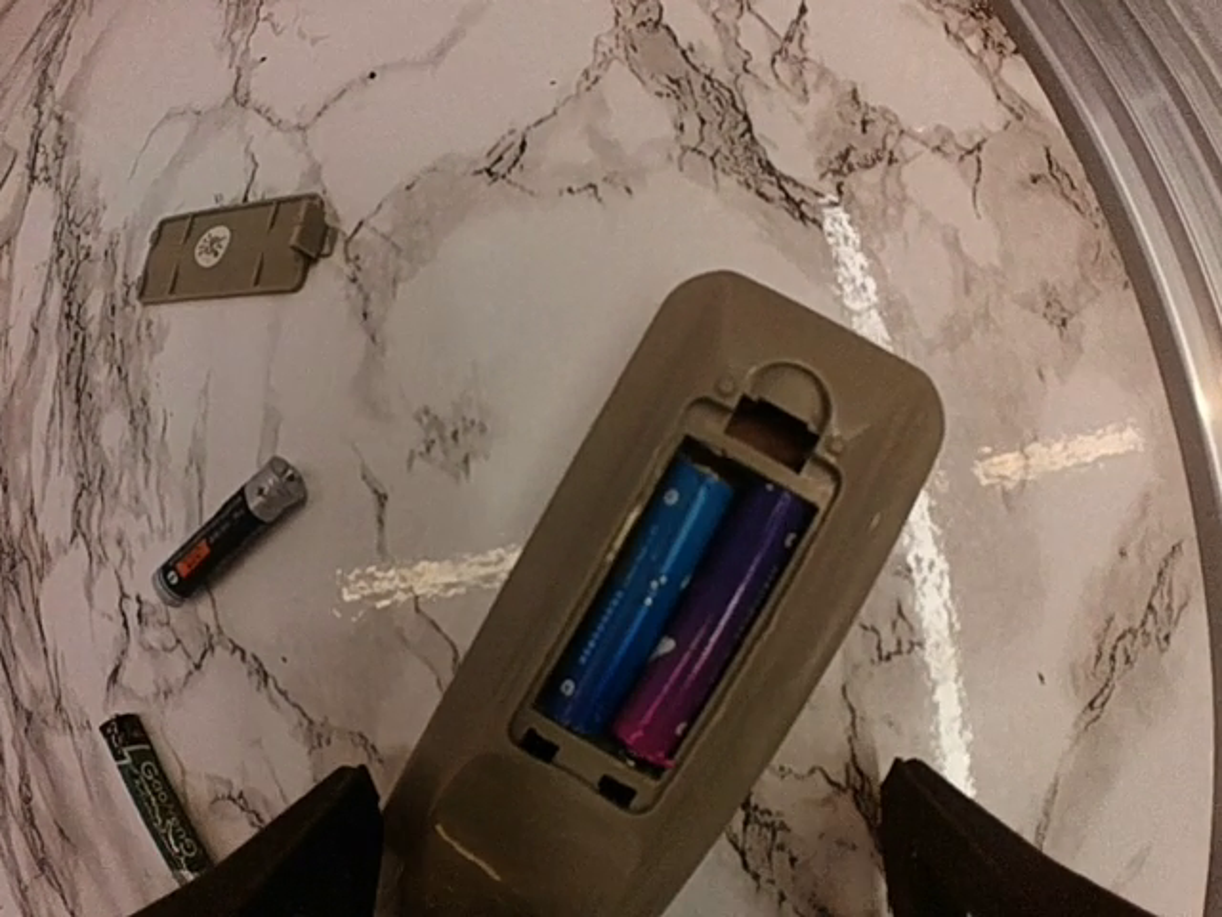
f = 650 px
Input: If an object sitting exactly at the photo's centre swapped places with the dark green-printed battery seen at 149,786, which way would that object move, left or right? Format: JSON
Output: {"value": "left"}
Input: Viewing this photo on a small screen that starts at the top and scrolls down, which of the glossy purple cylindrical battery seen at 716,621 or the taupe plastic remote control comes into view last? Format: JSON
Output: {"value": "the glossy purple cylindrical battery"}
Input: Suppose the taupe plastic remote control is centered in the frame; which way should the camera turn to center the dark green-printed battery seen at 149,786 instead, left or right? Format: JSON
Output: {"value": "left"}
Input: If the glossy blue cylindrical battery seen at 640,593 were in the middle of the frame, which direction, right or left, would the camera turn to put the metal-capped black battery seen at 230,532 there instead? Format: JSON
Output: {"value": "left"}
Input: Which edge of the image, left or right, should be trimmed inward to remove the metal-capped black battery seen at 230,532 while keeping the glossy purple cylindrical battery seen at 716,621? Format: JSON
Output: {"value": "left"}
